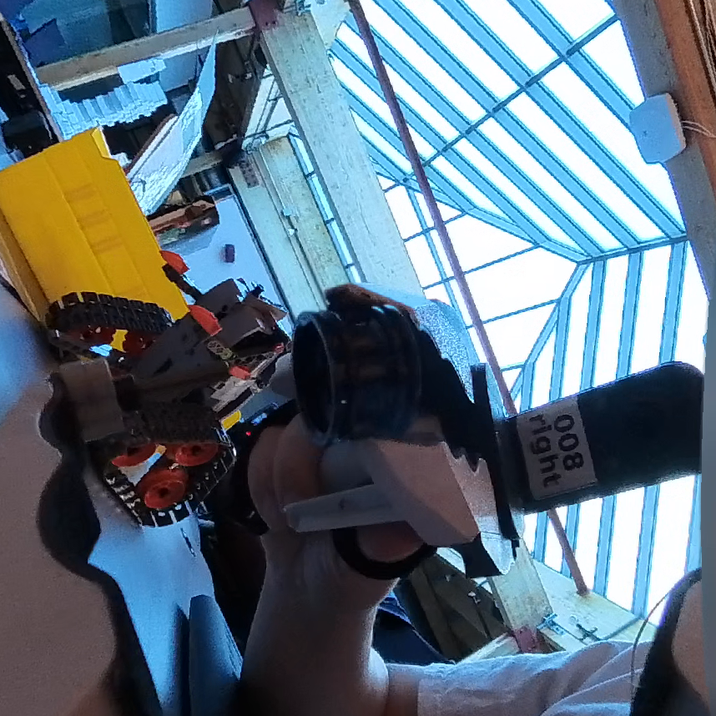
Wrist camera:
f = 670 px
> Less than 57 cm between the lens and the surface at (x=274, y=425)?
Yes
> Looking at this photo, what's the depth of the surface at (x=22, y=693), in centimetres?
Maybe 7 cm.
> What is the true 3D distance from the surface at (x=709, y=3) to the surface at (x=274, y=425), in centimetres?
Approximately 298 cm.
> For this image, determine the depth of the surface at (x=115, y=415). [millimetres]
That's 130 mm.
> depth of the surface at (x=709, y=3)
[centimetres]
It's about 256 cm away.
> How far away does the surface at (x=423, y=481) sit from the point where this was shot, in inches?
I'd say 6 in.
